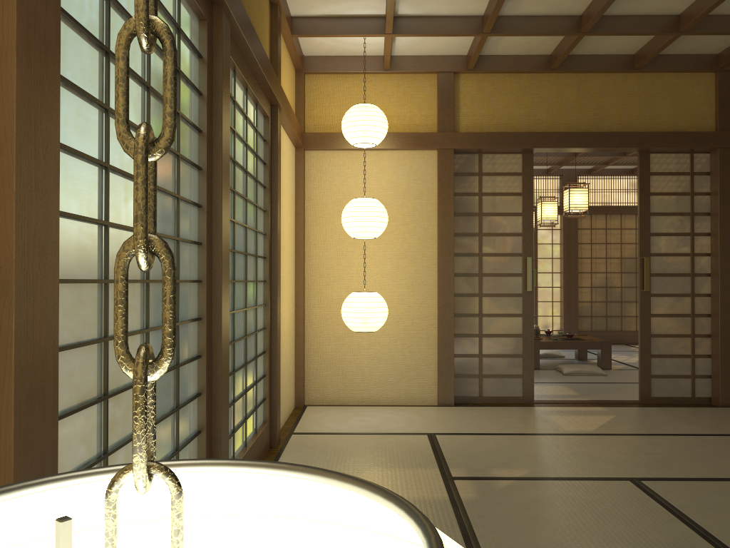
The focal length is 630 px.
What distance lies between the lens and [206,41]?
8.34ft

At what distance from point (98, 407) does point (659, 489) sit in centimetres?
285

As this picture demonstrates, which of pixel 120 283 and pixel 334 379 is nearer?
pixel 120 283

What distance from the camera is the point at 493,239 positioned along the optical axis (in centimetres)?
566

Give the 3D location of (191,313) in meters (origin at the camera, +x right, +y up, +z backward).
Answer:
(-0.67, -0.15, -2.43)

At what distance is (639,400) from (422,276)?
2233mm

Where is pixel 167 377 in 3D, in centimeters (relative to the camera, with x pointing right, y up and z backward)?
(-67, -35, -215)

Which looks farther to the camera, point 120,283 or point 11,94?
point 11,94

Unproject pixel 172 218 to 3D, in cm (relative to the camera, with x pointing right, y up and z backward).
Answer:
(-67, 19, -220)

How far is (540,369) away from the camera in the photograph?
771 cm

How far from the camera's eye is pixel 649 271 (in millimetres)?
5576

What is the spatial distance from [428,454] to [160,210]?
250 cm

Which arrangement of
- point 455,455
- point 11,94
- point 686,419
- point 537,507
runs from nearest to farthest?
point 11,94, point 537,507, point 455,455, point 686,419

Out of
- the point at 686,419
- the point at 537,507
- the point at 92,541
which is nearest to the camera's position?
the point at 92,541

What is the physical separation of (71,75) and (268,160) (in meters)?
2.60

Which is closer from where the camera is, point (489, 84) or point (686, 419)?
point (686, 419)

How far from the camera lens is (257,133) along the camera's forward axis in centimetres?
375

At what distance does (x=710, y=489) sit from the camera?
3.26m

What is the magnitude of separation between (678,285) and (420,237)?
7.67 feet

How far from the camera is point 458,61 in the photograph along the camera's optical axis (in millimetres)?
5477

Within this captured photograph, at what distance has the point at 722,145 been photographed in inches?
214

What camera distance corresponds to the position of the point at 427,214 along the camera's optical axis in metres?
5.53

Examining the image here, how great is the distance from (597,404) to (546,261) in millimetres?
5670
